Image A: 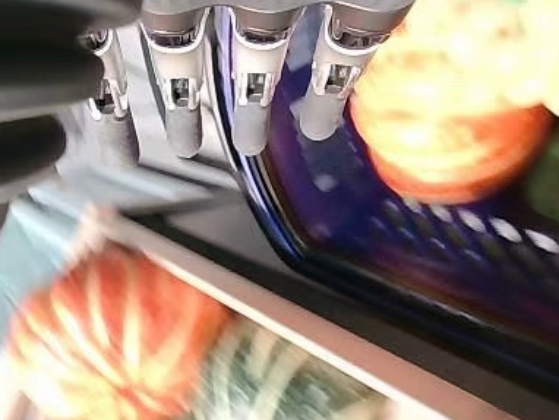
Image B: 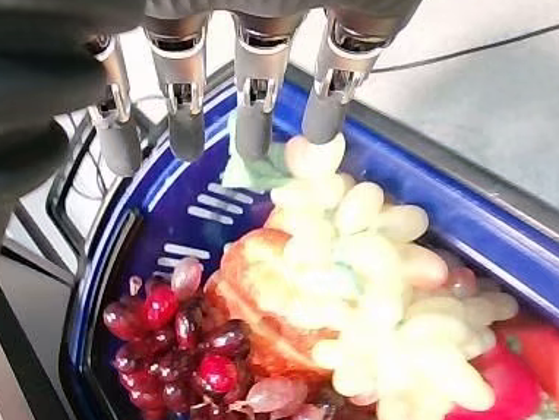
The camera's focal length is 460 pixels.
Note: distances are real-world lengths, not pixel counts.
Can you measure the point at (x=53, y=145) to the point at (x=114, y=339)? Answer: around 34.8 cm
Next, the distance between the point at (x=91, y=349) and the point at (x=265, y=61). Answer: around 30.5 cm
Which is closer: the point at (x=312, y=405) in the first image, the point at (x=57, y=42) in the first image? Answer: the point at (x=57, y=42) in the first image
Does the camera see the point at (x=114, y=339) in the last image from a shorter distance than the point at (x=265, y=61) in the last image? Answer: no
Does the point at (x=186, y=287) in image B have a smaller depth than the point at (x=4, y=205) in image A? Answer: no
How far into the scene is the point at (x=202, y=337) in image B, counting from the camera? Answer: around 35.9 cm
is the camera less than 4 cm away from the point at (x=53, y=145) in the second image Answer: no
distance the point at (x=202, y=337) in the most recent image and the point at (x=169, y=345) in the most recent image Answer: around 2.8 cm
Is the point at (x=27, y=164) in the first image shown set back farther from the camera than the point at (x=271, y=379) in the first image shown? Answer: no
